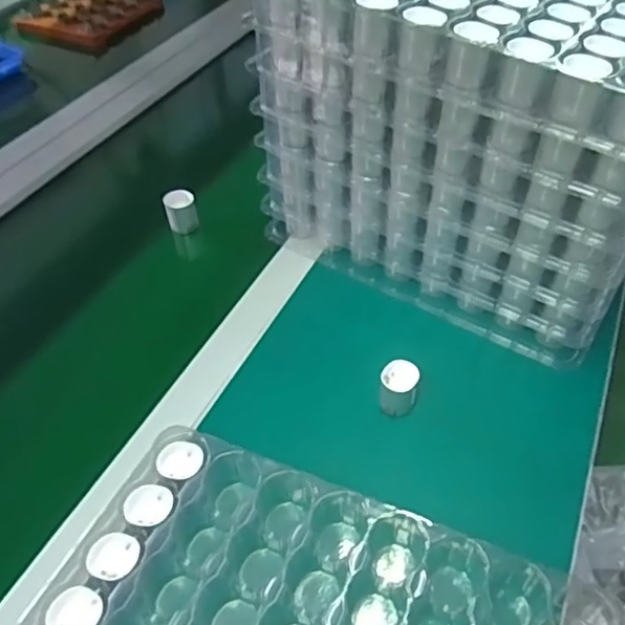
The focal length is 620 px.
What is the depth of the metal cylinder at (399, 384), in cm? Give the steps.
Edge pixels: (398, 358), (398, 417)
True span ≈ 4.7 cm
Apparent span = 417 − 358 = 59 px
Depth = focal length × true span / apparent span = 620 × 4.7 / 59 = 49.4 cm
